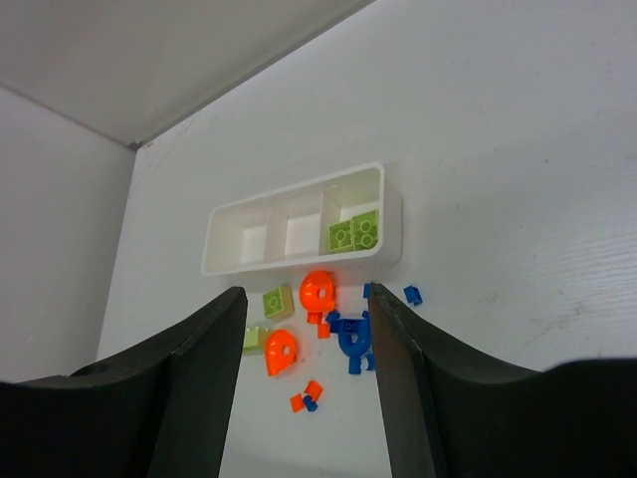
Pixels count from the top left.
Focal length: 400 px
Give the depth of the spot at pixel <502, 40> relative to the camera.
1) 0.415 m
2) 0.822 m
1) 0.415 m
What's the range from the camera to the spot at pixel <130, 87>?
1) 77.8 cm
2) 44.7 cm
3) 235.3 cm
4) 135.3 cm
1) 77.8 cm
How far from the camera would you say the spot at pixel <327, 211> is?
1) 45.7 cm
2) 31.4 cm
1) 45.7 cm
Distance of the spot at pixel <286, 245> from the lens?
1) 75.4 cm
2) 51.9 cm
2) 51.9 cm
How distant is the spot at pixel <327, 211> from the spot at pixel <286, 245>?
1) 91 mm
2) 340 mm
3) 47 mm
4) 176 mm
1) 91 mm
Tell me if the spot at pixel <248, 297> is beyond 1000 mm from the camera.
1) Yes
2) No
2) No
